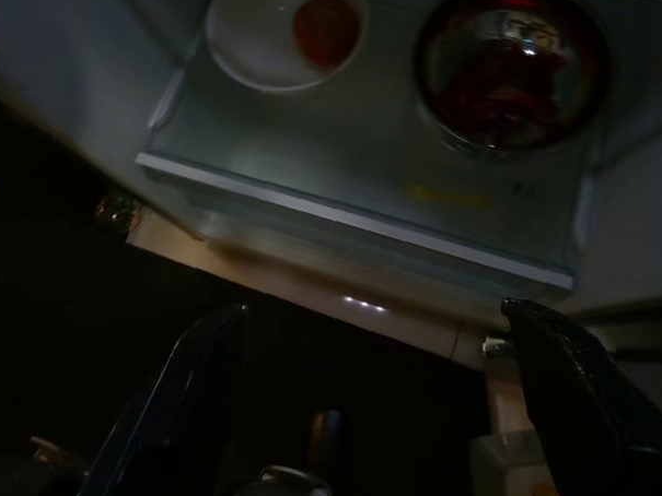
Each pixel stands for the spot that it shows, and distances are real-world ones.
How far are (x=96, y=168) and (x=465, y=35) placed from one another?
41.8 centimetres

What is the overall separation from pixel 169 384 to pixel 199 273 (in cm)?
74.0

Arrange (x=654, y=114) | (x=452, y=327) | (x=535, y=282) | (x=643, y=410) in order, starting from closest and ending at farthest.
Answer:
1. (x=643, y=410)
2. (x=654, y=114)
3. (x=535, y=282)
4. (x=452, y=327)

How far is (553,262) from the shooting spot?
0.427 m

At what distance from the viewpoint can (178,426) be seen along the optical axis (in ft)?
0.229

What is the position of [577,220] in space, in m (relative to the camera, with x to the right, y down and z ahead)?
(0.242, -0.027, 0.426)

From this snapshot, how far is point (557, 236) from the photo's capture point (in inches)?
17.04

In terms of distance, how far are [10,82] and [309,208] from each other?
271 millimetres

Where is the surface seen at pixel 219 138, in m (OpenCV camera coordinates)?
(-0.128, -0.125, 0.498)

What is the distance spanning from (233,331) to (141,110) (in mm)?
474

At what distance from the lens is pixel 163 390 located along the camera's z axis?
0.075 m

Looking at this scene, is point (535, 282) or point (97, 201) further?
point (97, 201)

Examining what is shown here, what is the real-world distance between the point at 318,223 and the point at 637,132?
0.305 metres

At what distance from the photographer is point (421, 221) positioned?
454 mm

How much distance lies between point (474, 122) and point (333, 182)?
156 millimetres

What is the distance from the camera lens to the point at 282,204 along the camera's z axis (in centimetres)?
45.5

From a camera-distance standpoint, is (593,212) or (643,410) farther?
(593,212)

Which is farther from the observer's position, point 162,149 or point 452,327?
point 452,327

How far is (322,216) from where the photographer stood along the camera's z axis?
44.7cm

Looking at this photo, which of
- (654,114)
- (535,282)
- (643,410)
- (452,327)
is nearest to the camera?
(643,410)

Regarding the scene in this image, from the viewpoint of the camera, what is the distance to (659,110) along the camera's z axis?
312 millimetres

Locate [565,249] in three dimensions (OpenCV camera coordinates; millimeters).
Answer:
(230, 2, 427)

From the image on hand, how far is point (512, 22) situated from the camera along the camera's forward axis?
0.415 meters
